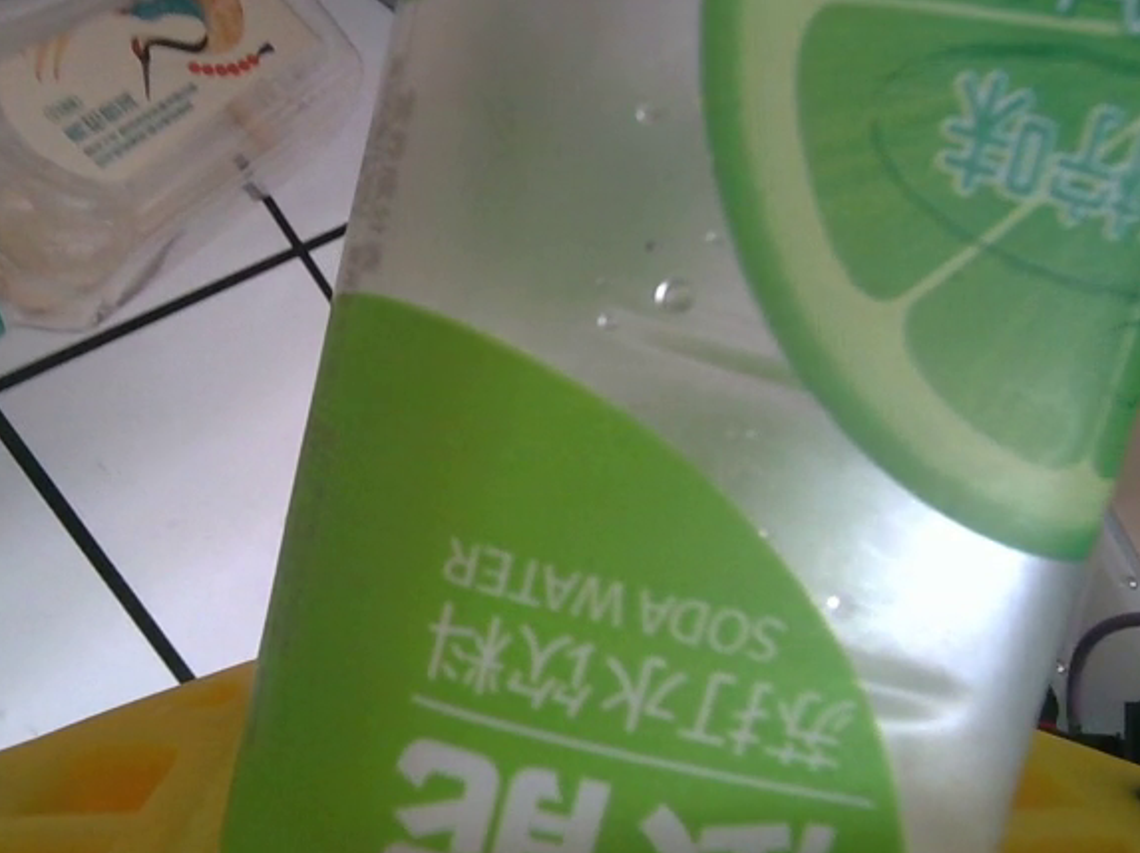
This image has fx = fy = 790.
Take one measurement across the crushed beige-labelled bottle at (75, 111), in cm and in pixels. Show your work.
Physical size ≈ 7.4 cm
Edges: (29, 9), (151, 277)
Size in the image = √((151 - 29)² + (277 - 9)²) = 294 px
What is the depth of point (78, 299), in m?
0.18
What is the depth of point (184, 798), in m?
0.06
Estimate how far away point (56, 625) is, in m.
0.19
